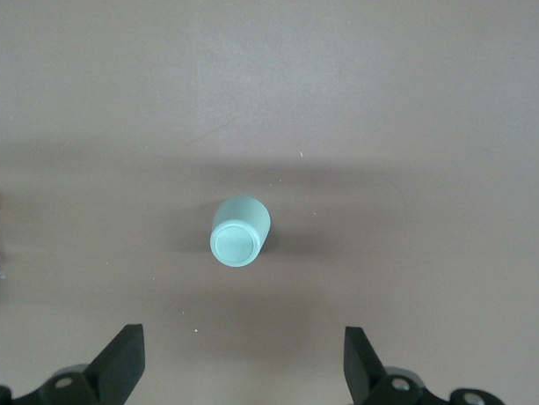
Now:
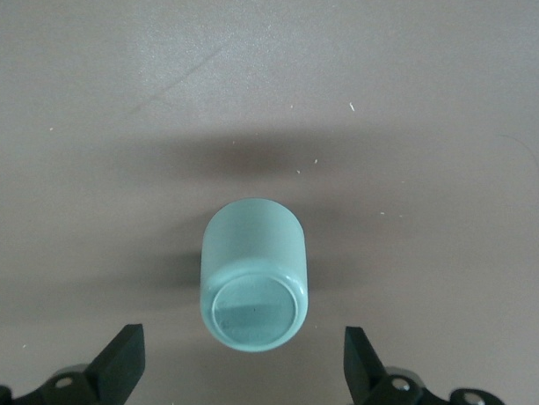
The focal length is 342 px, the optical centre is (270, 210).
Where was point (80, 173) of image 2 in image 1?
[155, 171]
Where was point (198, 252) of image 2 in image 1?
[210, 221]
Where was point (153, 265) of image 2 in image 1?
[185, 225]
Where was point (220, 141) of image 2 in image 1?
[230, 163]
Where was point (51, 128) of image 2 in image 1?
[145, 147]
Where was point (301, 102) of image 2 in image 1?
[273, 148]
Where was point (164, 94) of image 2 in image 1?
[205, 137]
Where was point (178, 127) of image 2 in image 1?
[209, 153]
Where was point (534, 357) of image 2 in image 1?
[405, 315]
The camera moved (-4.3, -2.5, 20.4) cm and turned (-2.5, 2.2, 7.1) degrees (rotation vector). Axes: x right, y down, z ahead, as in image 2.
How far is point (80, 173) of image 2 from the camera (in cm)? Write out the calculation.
Same point in image 1: (155, 171)
Lens distortion: small
With the camera's turn undone = (155, 171) rotated by (2.5, -2.2, -7.1) degrees = (135, 171)
Parallax in x = 135 - 80 = 55 px
Pixels from centre = 135 - 270 = -135 px
Depth = (focal length * move right - pixels from centre * move ahead) / parallax = (342 * (-4.3) - (-135) * 20.4) / 55 = (-1470.6 - (-2754)) / 55 = 1283.4 / 55 = 23.3 cm
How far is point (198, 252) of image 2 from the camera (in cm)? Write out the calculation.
Same point in image 1: (210, 221)
Lens distortion: small
With the camera's turn undone = (210, 221) rotated by (2.5, -2.2, -7.1) degrees = (197, 214)
Parallax in y = 214 - 252 = -38 px
Pixels from centre = 214 - 210 = 4 px
Depth = (focal length * move down - pixels from centre * move ahead) / parallax = (342 * (-2.5) - 4 * 20.4) / (-38) = (-855 - 81.6) / (-38) = -936.6 / (-38) = 24.6 cm
